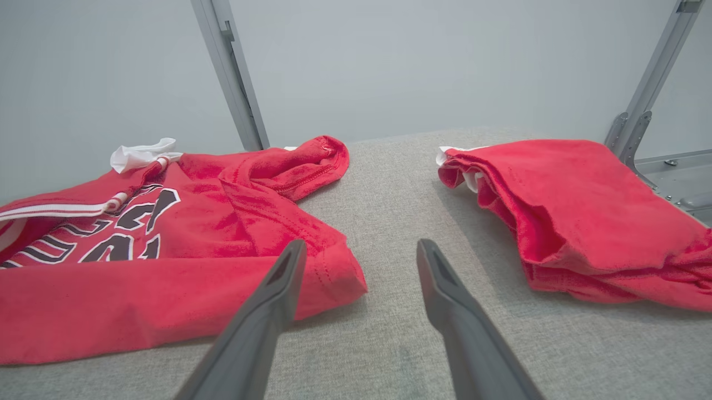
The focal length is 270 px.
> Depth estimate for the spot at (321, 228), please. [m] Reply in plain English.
Looking through the camera, the spot at (321, 228) is about 0.176 meters away.
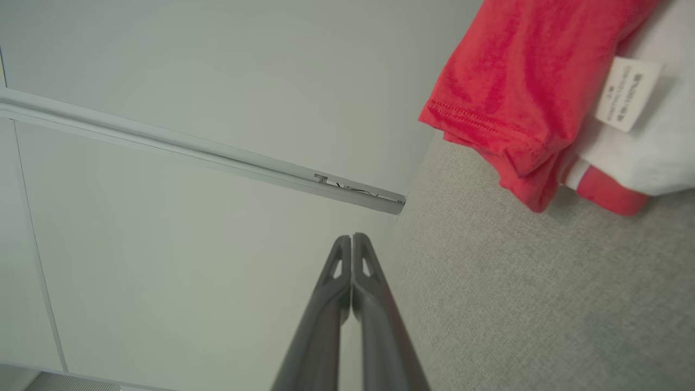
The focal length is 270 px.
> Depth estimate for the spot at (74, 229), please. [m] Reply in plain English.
Looking through the camera, the spot at (74, 229) is about 0.753 meters away.
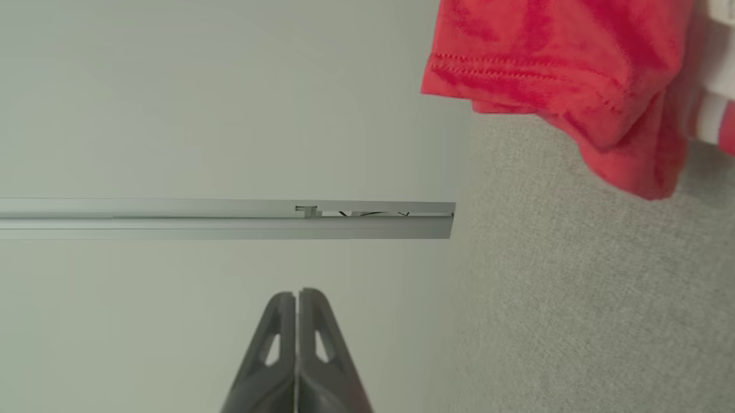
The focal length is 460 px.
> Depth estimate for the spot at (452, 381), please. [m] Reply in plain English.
Looking through the camera, the spot at (452, 381) is about 0.398 meters away.
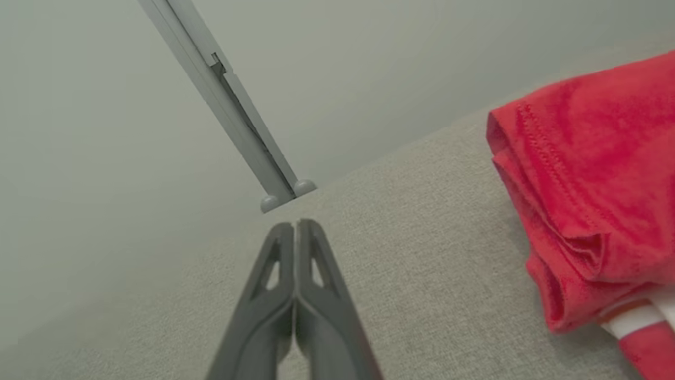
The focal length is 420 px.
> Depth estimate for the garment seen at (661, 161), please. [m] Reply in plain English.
Looking through the camera, the garment seen at (661, 161) is about 0.182 meters away.
